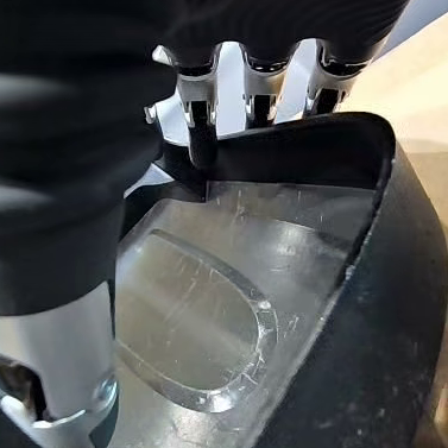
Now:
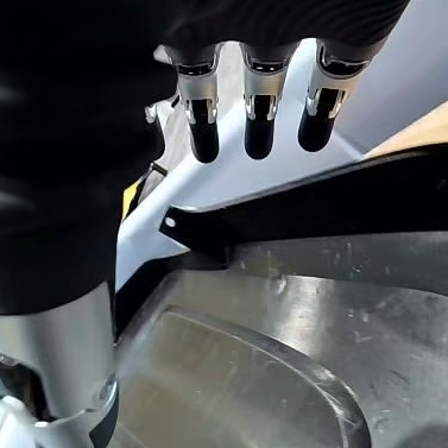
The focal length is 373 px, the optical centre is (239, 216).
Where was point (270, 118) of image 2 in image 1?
on the gripper
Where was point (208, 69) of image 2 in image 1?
on the gripper
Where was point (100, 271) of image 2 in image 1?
on the gripper
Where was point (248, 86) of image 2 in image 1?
on the gripper
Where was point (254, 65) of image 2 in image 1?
on the gripper
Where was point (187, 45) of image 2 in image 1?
on the gripper
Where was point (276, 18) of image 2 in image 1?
on the gripper
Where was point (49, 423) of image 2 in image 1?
on the gripper
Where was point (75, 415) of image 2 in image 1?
on the gripper
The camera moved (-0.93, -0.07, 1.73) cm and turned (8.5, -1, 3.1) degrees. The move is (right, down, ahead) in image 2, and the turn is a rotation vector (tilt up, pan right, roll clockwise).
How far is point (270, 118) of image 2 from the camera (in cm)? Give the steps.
Same point in image 1: it moves with the camera, so can't triangulate
Estimated depth ≈ 15.7 cm
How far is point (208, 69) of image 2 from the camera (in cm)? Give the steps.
Same point in image 1: it moves with the camera, so can't triangulate
Estimated depth ≈ 13.9 cm
